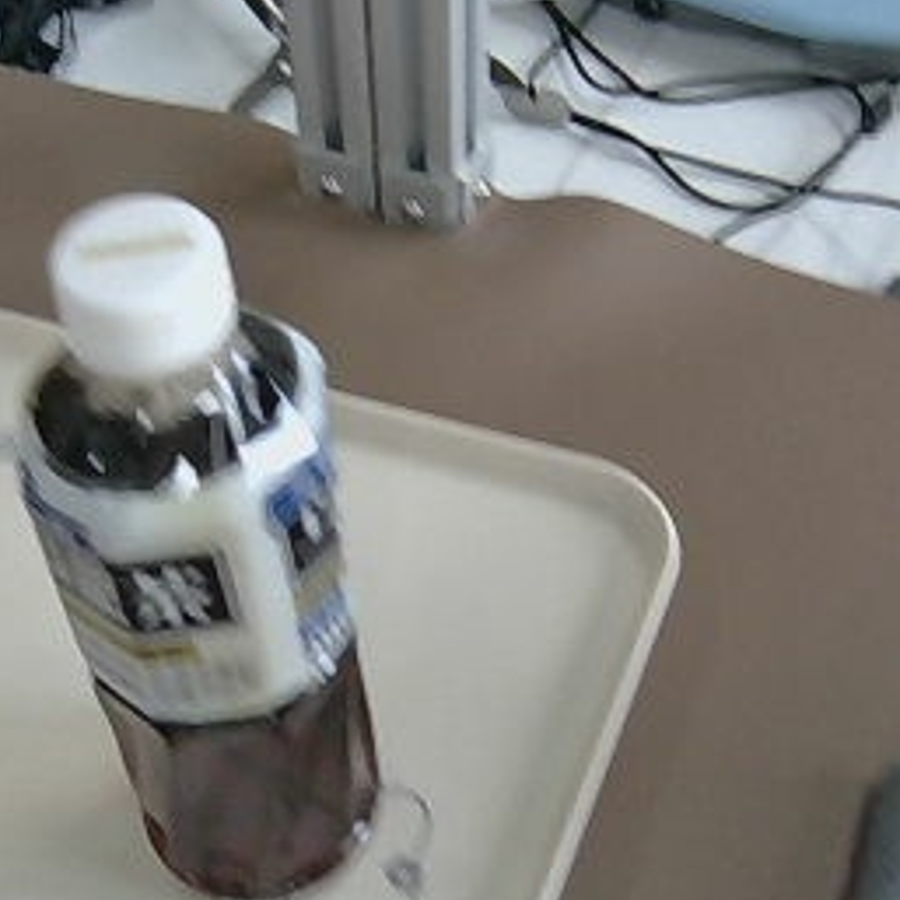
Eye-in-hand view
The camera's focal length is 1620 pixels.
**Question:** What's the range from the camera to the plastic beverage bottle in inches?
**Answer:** 12.3 inches

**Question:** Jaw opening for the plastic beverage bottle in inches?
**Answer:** 2.4 inches

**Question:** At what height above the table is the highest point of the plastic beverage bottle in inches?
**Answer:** 7.4 inches

